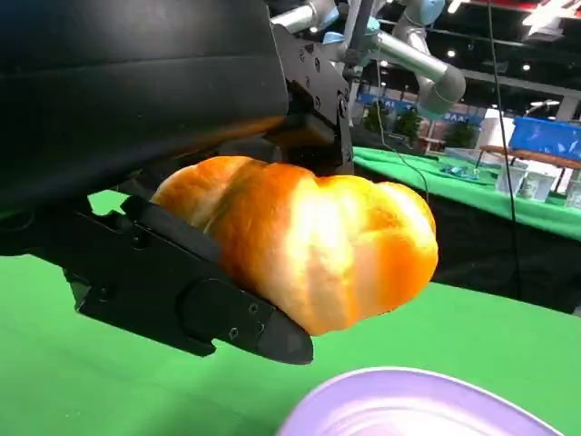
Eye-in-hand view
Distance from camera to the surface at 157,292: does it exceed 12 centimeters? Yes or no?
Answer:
no
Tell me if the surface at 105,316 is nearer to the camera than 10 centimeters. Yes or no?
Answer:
yes
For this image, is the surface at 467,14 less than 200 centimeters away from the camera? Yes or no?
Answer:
no
